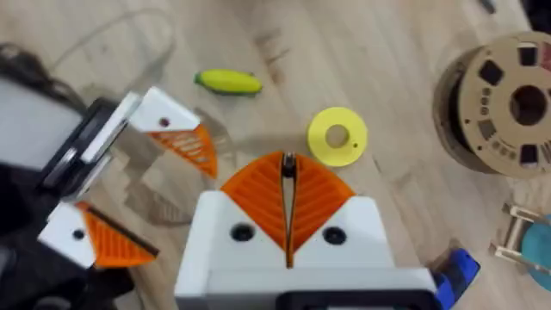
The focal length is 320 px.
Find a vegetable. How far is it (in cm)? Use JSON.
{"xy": [228, 82], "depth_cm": 43.3}
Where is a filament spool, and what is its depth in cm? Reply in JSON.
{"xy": [507, 102], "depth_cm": 43.0}
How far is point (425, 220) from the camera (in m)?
0.50
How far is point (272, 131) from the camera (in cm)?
47.3
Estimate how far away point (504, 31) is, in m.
0.50
